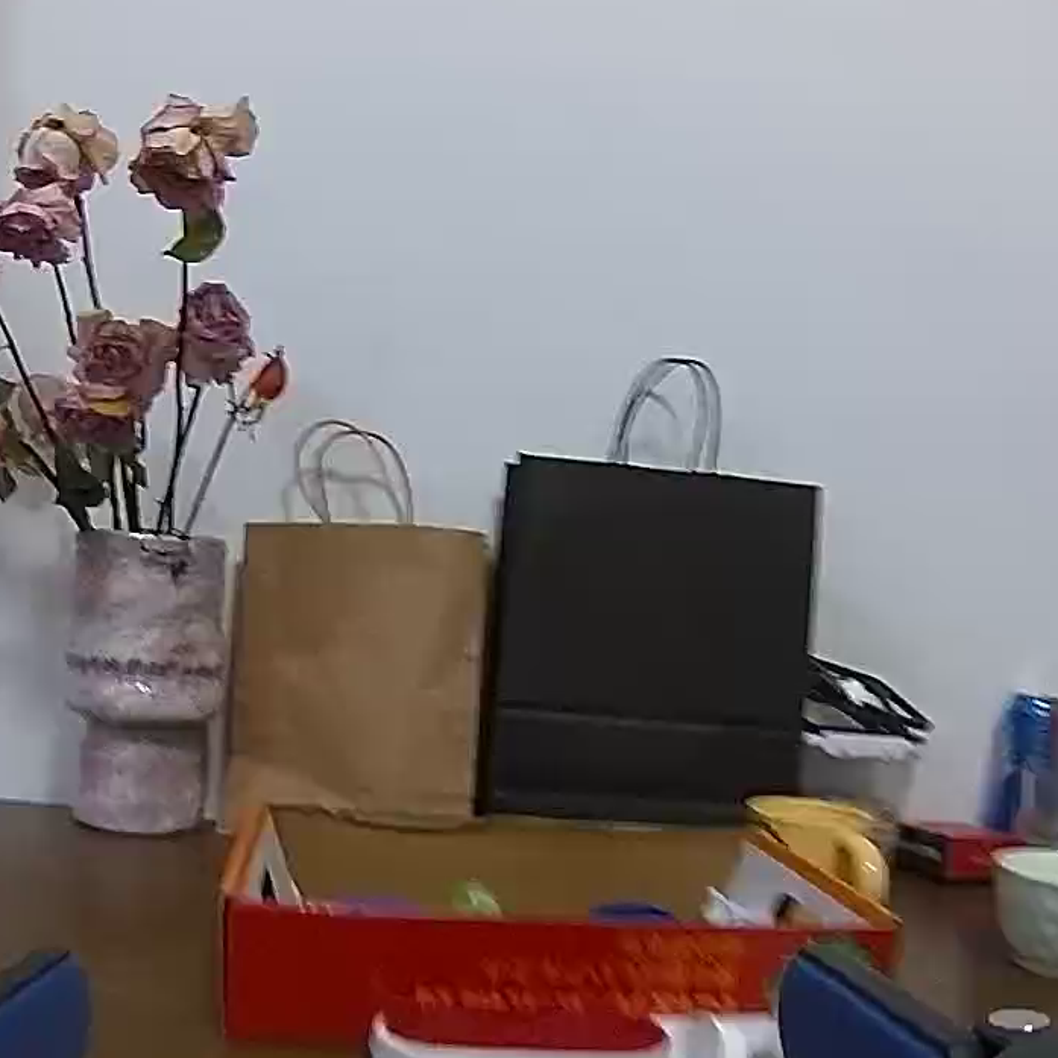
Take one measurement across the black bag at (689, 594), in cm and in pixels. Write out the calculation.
Physical span ≈ 26.1 cm
Edge pixels: (492, 582), (815, 603)
Span in the image = sqrt((815 - 492)^2 + (603 - 582)^2) = 324 px
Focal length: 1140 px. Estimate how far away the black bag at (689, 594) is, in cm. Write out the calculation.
Distance = focal length * physical span / span in the image = 1140 * 26.1 / 324 = 91.8 cm
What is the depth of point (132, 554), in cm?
85.0
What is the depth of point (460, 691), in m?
0.91
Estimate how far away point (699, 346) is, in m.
0.97
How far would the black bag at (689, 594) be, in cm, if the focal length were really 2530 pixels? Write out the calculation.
Distance = focal length * physical span / span in the image = 2530 * 26.1 / 324 = 203.8 cm
